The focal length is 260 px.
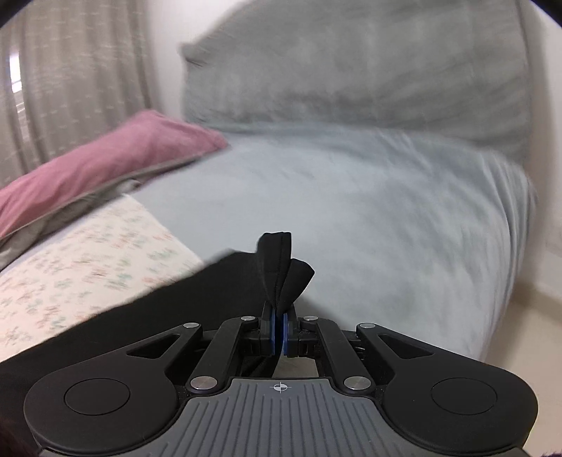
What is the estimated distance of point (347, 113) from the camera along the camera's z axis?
0.633m

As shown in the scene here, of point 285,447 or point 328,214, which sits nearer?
point 285,447

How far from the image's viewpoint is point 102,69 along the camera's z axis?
57.68 inches

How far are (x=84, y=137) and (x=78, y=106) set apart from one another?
11.55 inches

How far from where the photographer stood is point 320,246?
12.58 inches

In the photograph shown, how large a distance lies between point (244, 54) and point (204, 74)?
0.392 m

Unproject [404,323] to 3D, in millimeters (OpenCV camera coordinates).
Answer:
(105, 71, 202)

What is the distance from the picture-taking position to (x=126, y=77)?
5.442 ft

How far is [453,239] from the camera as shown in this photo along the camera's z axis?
0.907ft

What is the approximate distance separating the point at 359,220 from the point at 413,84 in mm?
392

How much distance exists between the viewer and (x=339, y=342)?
0.077 metres

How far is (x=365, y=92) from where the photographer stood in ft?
1.844

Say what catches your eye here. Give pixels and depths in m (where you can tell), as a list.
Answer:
- pink quilt (105,165): 0.603 m
- grey bedspread (351,211): 0.380 m
- black pants (281,274)

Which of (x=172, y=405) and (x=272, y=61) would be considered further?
(x=272, y=61)

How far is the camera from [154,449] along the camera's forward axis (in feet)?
0.107

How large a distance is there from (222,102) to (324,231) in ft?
3.339

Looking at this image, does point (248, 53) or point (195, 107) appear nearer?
point (248, 53)

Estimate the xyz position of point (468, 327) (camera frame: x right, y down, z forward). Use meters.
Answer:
(0.164, 0.075, 0.179)
